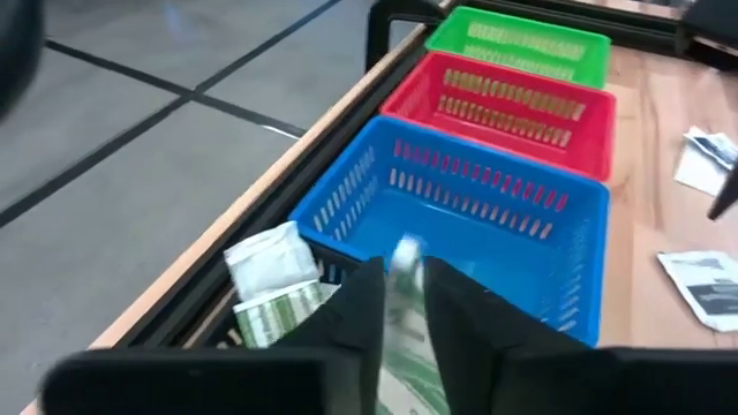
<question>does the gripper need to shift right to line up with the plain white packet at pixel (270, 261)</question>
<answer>no</answer>
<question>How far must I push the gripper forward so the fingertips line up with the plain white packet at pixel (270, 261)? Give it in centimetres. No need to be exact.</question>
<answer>approximately 6 centimetres</answer>
